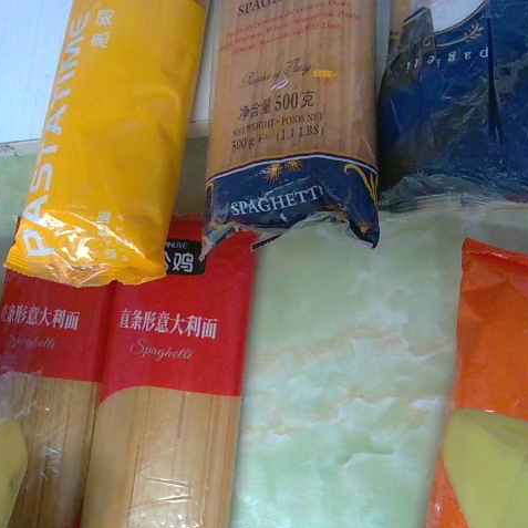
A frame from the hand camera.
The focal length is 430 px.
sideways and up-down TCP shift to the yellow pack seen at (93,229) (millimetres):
left 61, up 6
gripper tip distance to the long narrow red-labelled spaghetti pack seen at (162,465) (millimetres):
160
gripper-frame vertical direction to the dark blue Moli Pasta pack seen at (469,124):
up
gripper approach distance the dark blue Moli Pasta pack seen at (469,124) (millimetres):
88
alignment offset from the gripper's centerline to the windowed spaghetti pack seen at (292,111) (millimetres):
right 25, up 56
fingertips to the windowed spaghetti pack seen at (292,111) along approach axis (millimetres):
115
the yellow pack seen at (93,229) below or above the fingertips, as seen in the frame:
above
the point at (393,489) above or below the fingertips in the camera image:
below
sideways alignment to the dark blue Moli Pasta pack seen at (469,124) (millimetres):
right 84
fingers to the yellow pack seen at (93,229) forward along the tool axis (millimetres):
114
